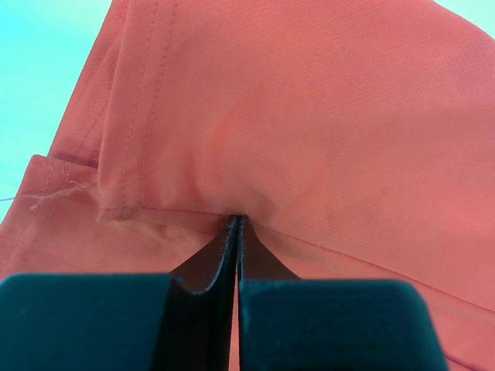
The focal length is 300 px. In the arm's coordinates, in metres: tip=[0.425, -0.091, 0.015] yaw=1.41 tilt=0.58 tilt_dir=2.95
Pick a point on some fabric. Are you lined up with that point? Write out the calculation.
Fabric: at (332, 121)
Spot straight below the gripper: (236, 235)
Error right in the image ~ 0.044 m
Error up in the image ~ 0.056 m
Image right, in the arm's axes = (cos(yaw), sin(yaw)) = (cos(1.41), sin(1.41)) = (0.160, 0.987)
Image up, in the arm's axes = (-sin(yaw), cos(yaw)) = (-0.987, 0.160)
Move = error right * image right + error up * image up = 0.044 * (0.160, 0.987) + 0.056 * (-0.987, 0.160) = (-0.048, 0.052) m
New position = tip + move = (0.425, -0.091) + (-0.048, 0.052) = (0.377, -0.039) m
Length of the move = sqrt((-0.048)**2 + 0.052**2) = 0.071 m
Lined up (within 0.02 m)? 0.071 >= 0.02, so no
